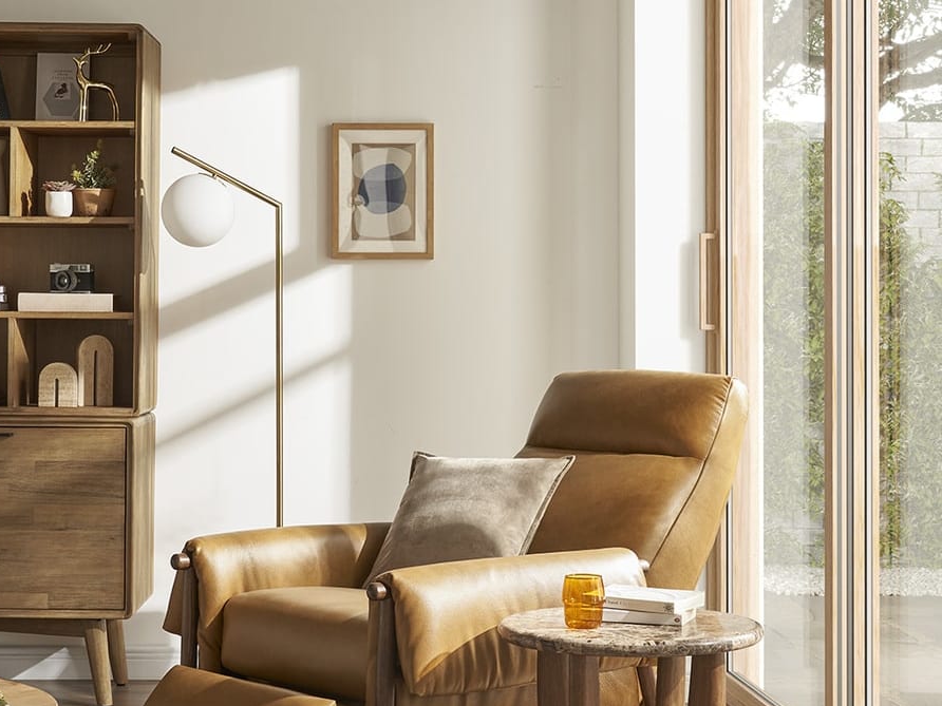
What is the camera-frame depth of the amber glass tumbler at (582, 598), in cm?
217.2
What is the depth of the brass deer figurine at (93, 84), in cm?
391.6
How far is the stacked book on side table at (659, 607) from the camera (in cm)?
221.7
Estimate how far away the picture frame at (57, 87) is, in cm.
396.7
